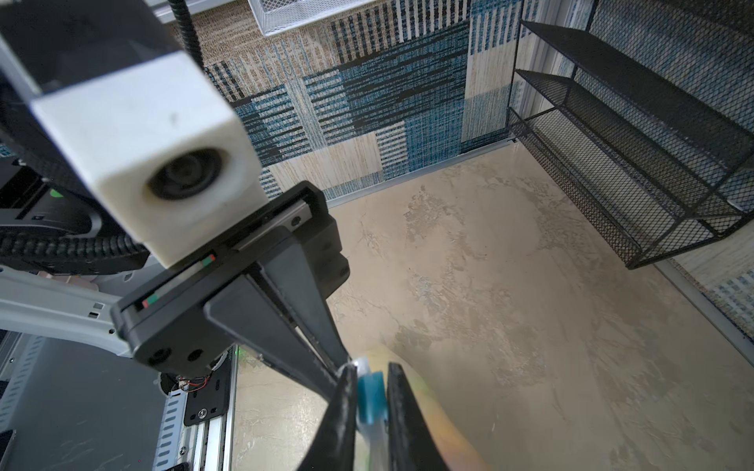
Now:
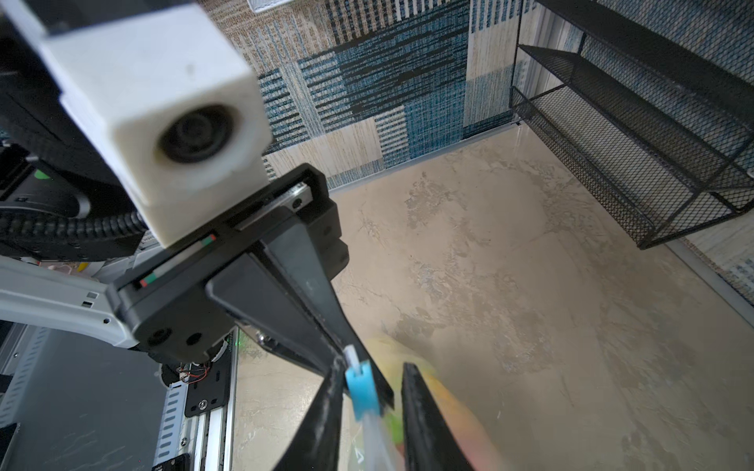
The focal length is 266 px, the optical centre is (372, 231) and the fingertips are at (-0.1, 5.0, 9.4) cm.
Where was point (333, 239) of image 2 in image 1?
[333, 253]
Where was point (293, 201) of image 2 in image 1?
[292, 219]
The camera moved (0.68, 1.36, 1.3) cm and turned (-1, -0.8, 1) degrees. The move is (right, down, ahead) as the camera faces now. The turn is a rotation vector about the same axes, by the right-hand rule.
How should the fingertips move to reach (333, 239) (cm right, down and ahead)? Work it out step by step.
In image 1: (333, 253)
Lens distortion: small, but non-square pixels can throw off triangulation
Depth by eye ≈ 16.3 cm
Right of the camera = (x − centre x) × depth ÷ focal length = (333 − 372) × 16.3 ÷ 266 = -2.4 cm
Down from the camera = (y − centre y) × depth ÷ focal length = (239 − 231) × 16.3 ÷ 266 = 0.5 cm
From the fingertips = (right, down, depth) − fingertips = (-2.4, 0.5, 16.3) − (-0.1, 5.0, 9.4) = (-2.3, -4.5, 6.9) cm
Would the fingertips close on that exact spot? no
